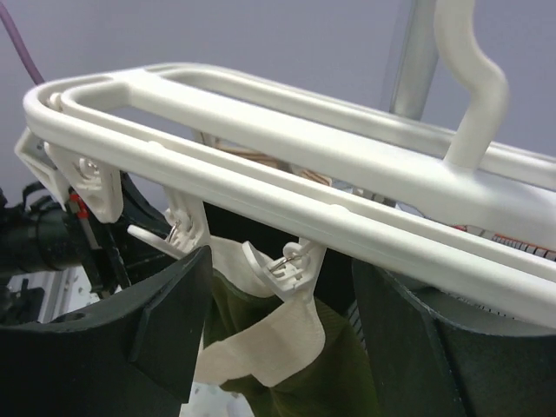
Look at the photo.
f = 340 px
In this image, the depth of point (75, 153) is roughly 5.1 in.
The range from the camera to point (62, 197) is 9.7 in.
Between point (300, 40) and point (155, 322), the nearer to the camera turns out to be point (155, 322).
